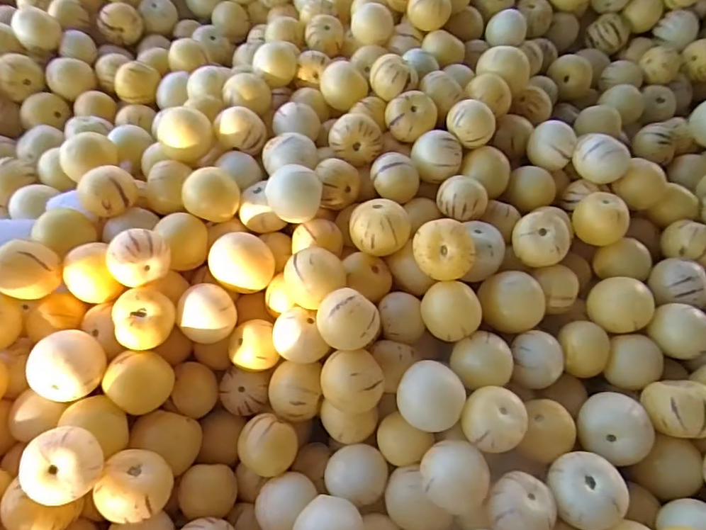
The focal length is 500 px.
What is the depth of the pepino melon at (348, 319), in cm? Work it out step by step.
Edge pixels: (316, 319), (380, 319)
Physical size ≈ 5.6 cm
Size in the image = 380 - 316 = 64 px
Distance from the camera = focal length * physical size / size in the image = 500 * 5.6 / 64 = 43.8 cm
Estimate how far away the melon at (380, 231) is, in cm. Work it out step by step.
Edge pixels: (349, 227), (410, 227)
Physical size ≈ 6.1 cm
Size in the image = 410 - 349 = 61 px
Distance from the camera = focal length * physical size / size in the image = 500 * 6.1 / 61 = 50.0 cm
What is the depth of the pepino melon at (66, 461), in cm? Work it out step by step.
Edge pixels: (18, 466), (103, 466)
Physical size ≈ 6.5 cm
Size in the image = 103 - 18 = 85 px
Distance from the camera = focal length * physical size / size in the image = 500 * 6.5 / 85 = 38.2 cm
